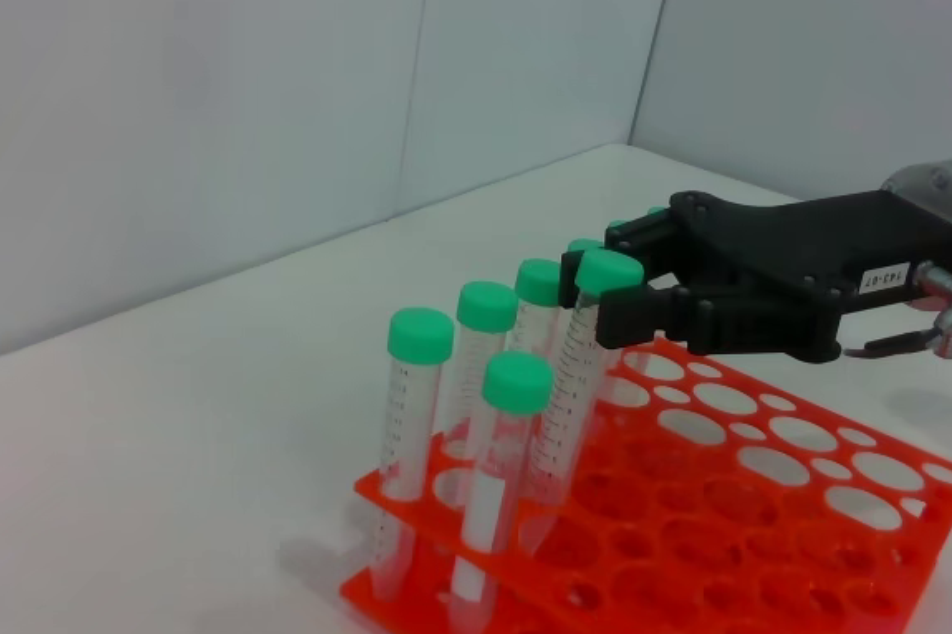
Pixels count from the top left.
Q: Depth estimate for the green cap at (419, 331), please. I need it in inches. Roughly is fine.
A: 12 in
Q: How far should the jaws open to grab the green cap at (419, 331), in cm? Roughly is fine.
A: 2 cm
